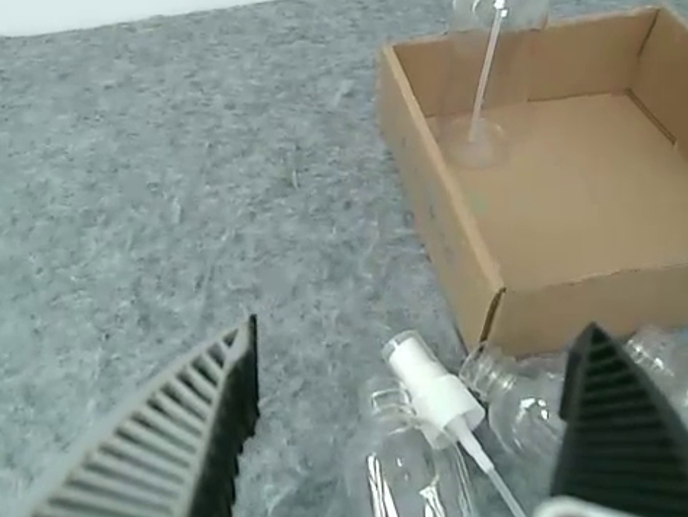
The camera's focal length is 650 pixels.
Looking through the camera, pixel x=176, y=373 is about 10.6 cm away.
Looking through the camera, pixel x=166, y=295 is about 28.2 cm away.
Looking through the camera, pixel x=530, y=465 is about 22.5 cm away.
